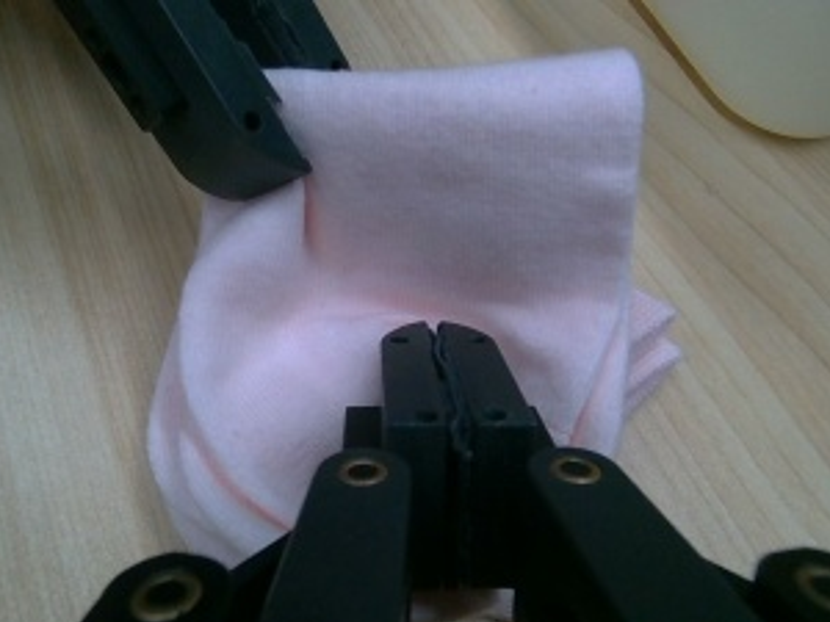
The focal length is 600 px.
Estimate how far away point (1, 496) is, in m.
0.103
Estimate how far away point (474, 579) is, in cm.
6.9
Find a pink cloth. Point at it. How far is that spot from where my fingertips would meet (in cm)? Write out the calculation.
Where the fingertips would meet: pixel (428, 366), depth ≈ 11.2 cm
Pink cloth: pixel (457, 217), depth ≈ 8.8 cm
Forward = object depth − fingertip depth = 8.8 − 11.2 = -2.4 cm
Right of the fingertips ≈ 0.2 cm
Down from the fingertips ≈ -2.3 cm
Straight-line distance = √(forward² + right² + down²) = √((-2.4)² + 0.2² + (-2.3)²) = 3.3 cm
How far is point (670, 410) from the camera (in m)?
0.126
